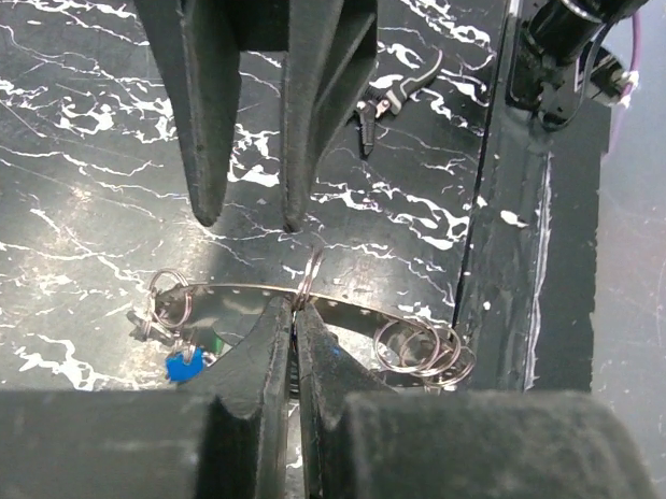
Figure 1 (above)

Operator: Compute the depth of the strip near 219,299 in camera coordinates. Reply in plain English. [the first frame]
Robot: Depth: 32.7 cm.
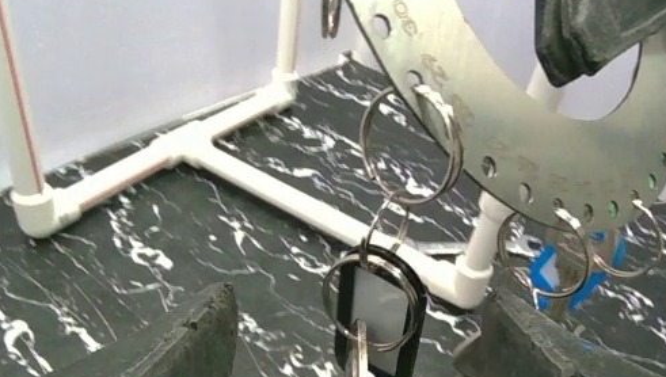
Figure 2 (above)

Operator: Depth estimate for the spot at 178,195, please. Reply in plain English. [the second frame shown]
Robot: The depth is 64.1 cm.
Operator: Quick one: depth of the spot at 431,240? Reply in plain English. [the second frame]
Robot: It's 62.7 cm away.
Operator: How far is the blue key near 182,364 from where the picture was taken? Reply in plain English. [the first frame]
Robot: 30.4 cm or so.
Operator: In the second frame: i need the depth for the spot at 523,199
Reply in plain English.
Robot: I'd say 11.8 cm.
